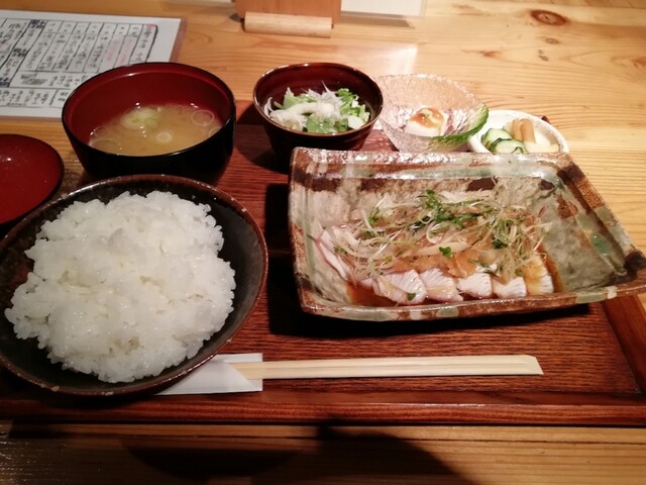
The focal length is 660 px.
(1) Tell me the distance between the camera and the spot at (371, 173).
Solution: 0.448 metres
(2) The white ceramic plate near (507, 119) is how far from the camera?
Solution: 0.524 metres
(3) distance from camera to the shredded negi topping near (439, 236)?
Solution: 0.435 metres
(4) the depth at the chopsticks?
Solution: 0.370 metres
